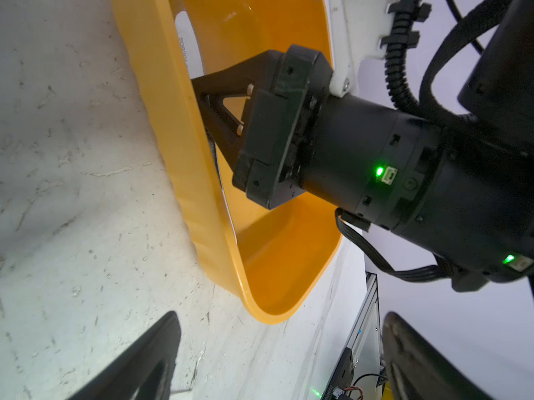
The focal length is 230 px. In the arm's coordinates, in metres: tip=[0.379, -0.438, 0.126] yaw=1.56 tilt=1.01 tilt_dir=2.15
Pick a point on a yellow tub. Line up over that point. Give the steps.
Yellow tub: at (264, 252)
Going straight down, the gripper lands at: (161, 279)
Error right in the picture: about 0.094 m
Error up in the picture: about 0.003 m
Picture right, in the arm's axes = (cos(yaw), sin(yaw)) = (cos(1.56), sin(1.56)) = (0.011, 1.000)
Picture up, in the arm's axes = (-sin(yaw), cos(yaw)) = (-1.000, 0.011)
Move = error right * picture right + error up * picture up = 0.094 * (0.011, 1.000) + 0.003 * (-1.000, 0.011) = (-0.002, 0.094) m
Target = tip + move = (0.379, -0.438) + (-0.002, 0.094) = (0.377, -0.344) m
Length of the move = sqrt((-0.002)^2 + 0.094^2) = 0.094 m
Already lined up (within 0.02 m)? 0.094 >= 0.02, so no
